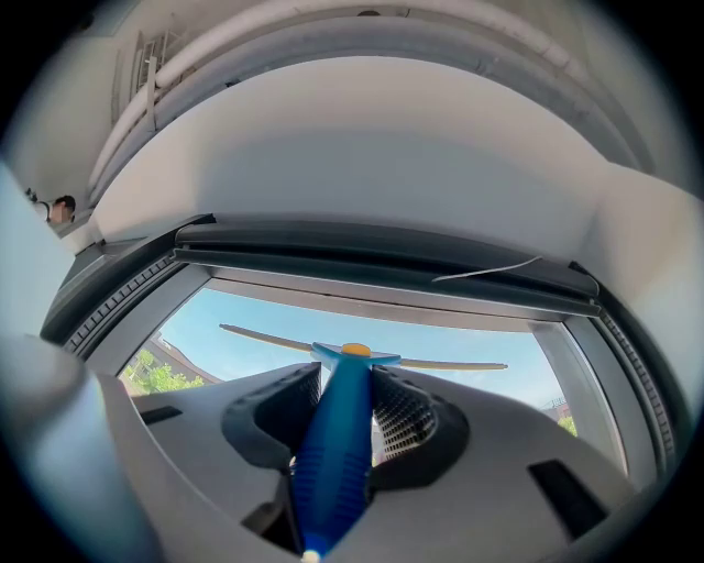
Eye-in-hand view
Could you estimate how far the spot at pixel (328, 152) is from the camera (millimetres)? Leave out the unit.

190

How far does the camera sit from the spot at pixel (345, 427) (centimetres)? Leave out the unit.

7

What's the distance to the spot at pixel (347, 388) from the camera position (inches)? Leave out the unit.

4

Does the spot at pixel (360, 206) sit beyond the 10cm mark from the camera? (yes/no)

Yes.

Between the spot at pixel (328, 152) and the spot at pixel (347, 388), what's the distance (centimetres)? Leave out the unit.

26

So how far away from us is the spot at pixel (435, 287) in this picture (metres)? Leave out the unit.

0.15

